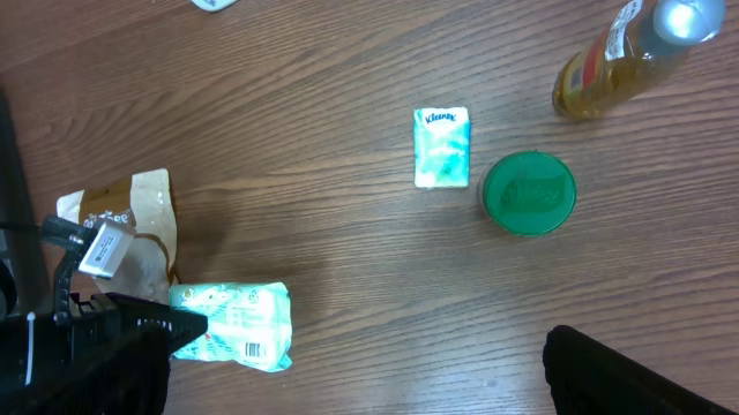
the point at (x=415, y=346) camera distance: 0.396 meters.
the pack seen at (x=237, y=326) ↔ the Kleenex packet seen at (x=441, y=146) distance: 0.244 meters.
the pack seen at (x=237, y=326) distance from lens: 0.324 meters.
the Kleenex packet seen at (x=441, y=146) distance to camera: 0.350 meters.
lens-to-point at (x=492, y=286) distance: 0.374 meters.
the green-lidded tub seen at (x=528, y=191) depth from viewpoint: 0.283 meters.
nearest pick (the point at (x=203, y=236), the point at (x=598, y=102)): The point at (x=598, y=102).
